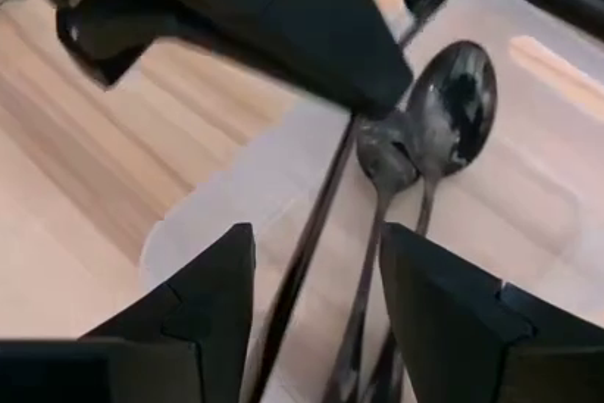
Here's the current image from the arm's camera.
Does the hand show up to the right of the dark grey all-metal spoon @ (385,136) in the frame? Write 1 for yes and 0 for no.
0
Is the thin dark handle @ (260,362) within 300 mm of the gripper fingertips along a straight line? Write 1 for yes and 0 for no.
1
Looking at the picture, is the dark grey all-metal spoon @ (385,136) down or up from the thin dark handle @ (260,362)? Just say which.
up
